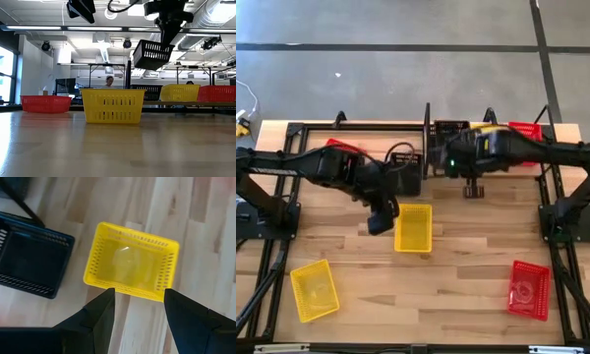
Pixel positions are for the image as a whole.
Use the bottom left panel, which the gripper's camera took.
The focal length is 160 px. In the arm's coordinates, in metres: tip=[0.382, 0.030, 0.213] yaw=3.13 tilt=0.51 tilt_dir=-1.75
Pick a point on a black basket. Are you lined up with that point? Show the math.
Black basket: pixel (17, 256)
Spot straight below the gripper: (122, 294)
Error right in the picture ≈ -0.210 m
Error up in the picture ≈ 0.076 m
Picture right, in the arm's axes = (cos(yaw), sin(yaw)) = (cos(3.13), sin(3.13)) = (-1.000, 0.012)
Picture up, in the arm's axes = (-sin(yaw), cos(yaw)) = (-0.012, -1.000)
Move = error right * picture right + error up * picture up = -0.210 * (-1.000, 0.012) + 0.076 * (-0.012, -1.000) = (0.209, -0.079) m
New position = tip + move = (0.382, 0.030) + (0.209, -0.079) = (0.591, -0.049) m
Distance to move = sqrt(0.209^2 + (-0.079)^2) = 0.223 m
Lined up (within 0.02 m)? 0.223 >= 0.02, so no
